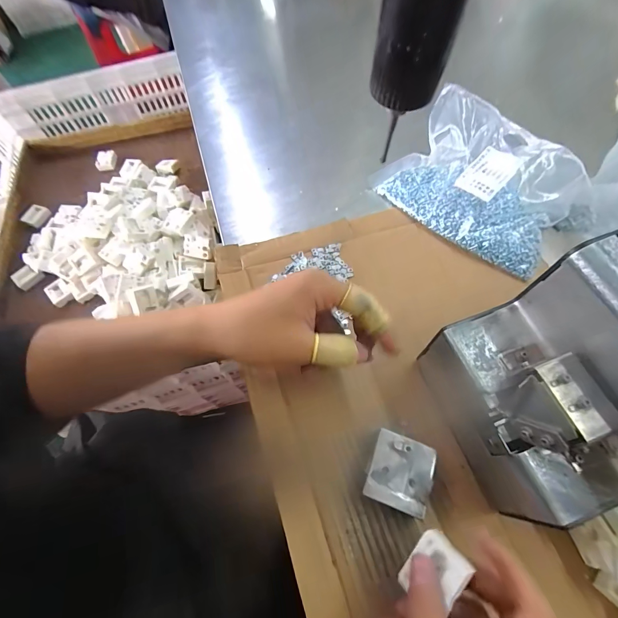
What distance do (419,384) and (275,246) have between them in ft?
0.654

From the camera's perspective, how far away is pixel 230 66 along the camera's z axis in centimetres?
53.3

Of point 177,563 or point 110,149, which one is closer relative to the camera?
point 177,563

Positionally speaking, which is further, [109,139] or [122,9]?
[122,9]

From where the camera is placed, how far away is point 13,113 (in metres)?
0.799

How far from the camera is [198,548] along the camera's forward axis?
1.038ft

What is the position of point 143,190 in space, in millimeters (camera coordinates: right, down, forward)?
(-279, -200, 554)

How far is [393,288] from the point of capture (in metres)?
0.342

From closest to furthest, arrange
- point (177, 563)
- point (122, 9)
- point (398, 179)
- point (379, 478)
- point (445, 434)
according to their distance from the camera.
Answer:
1. point (379, 478)
2. point (445, 434)
3. point (177, 563)
4. point (398, 179)
5. point (122, 9)

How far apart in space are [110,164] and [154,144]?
3.57 inches

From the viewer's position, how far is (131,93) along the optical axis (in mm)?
842

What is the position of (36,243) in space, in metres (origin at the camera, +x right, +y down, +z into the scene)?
(-0.434, -0.105, 0.526)

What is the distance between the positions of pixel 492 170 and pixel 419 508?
0.313 m

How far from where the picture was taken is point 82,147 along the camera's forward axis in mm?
629

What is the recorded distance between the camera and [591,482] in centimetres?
18.4

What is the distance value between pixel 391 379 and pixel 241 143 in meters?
0.362

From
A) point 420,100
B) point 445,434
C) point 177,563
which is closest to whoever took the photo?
point 420,100

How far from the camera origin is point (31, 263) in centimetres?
50.5

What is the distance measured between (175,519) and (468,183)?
445 millimetres

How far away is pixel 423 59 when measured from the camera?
0.140 meters

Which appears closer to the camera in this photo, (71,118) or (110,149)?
(110,149)

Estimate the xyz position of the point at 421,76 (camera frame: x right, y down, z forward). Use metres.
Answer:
(0.050, -0.104, 0.148)

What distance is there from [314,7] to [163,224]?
55.8cm
